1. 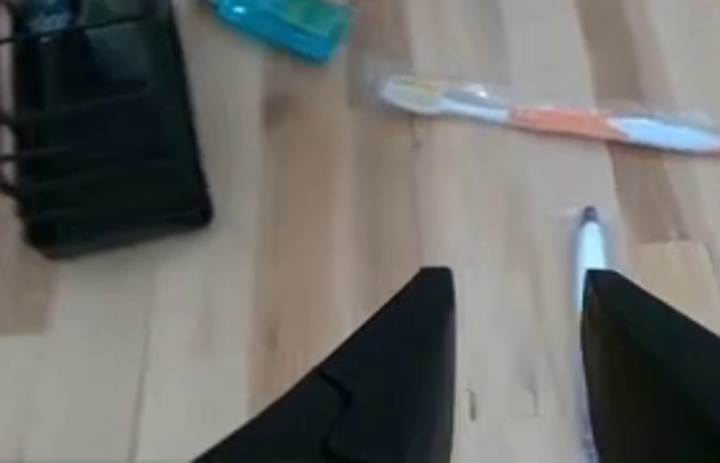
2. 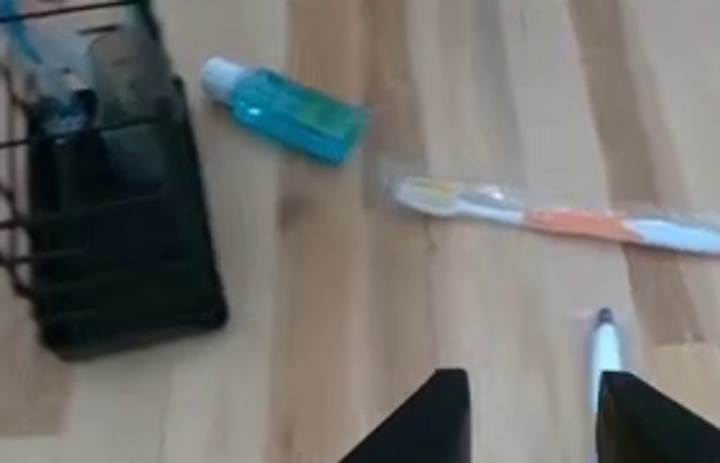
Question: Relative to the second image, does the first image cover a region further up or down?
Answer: down

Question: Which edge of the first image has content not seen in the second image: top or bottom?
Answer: bottom

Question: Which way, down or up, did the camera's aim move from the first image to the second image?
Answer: up

